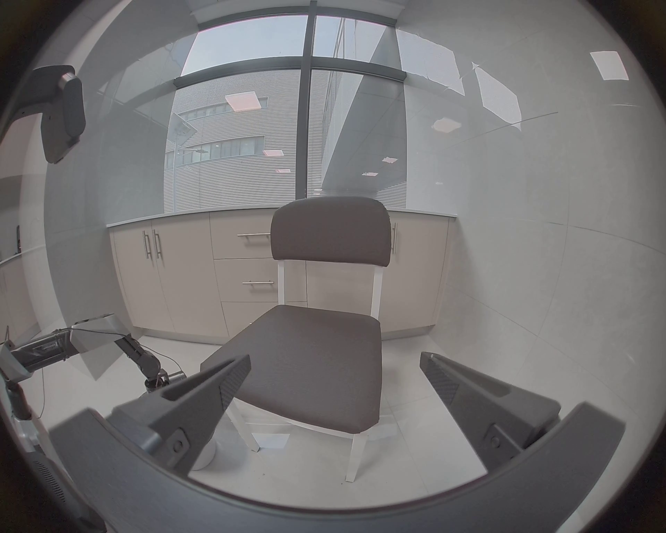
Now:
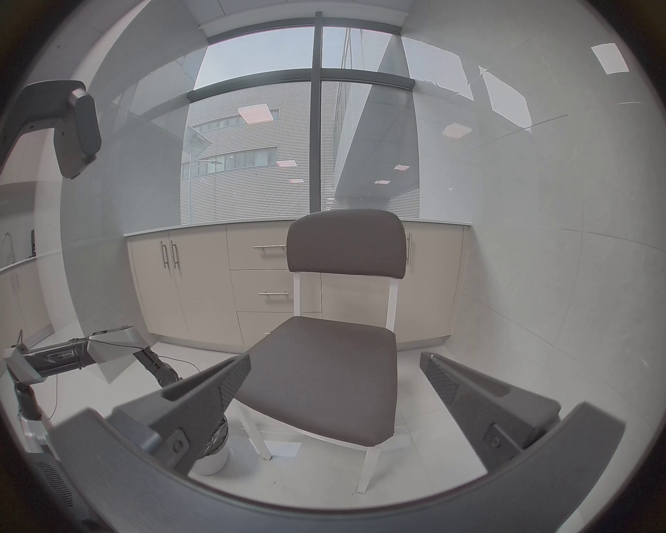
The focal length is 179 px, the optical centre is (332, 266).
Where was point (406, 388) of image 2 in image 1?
[391, 377]
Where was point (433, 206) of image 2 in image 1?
[419, 198]
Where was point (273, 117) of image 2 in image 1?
[261, 105]
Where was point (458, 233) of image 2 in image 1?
[444, 224]
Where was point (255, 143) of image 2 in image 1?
[242, 131]
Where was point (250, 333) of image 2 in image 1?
[235, 325]
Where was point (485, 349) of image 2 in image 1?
[470, 339]
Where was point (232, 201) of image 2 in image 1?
[217, 190]
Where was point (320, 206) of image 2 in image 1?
[306, 196]
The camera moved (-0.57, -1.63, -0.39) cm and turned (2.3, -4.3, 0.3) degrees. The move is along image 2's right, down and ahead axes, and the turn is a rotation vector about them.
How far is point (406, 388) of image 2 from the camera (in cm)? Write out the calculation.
Same point in image 1: (391, 377)
Lens distortion: too large to triangulate
Estimated depth ≈ 74.6 cm
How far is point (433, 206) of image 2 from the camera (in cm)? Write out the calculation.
Same point in image 1: (419, 198)
Lens distortion: too large to triangulate
Estimated depth ≈ 113.0 cm
